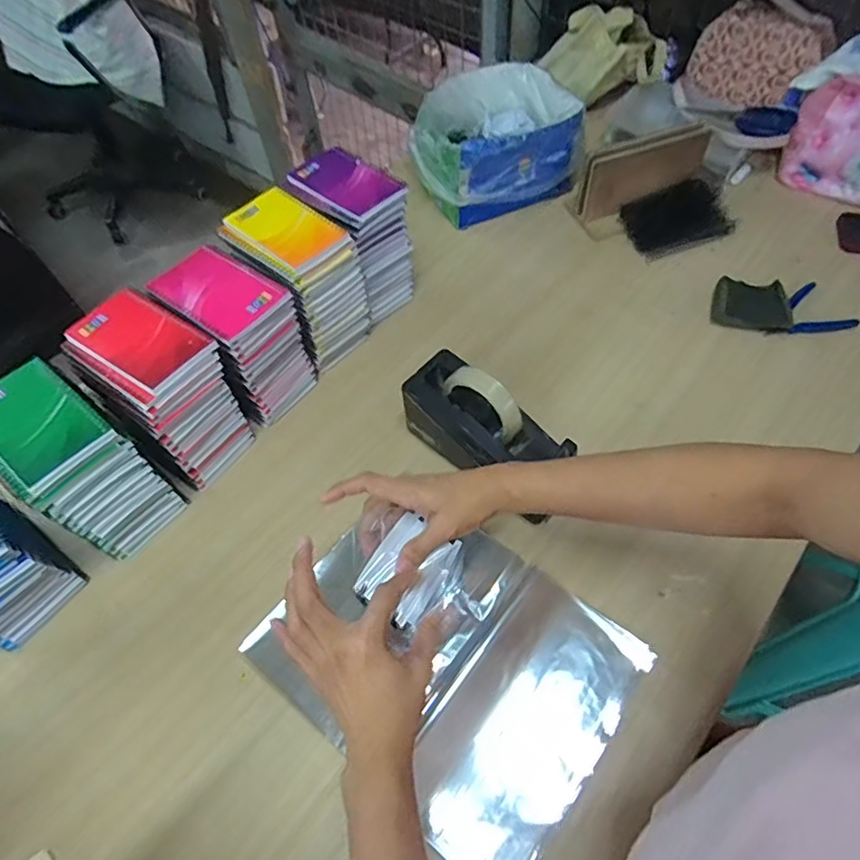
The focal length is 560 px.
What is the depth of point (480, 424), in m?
0.582
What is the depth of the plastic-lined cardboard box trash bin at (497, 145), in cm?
88.0
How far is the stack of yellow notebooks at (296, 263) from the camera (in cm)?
70.6
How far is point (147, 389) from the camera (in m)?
0.571
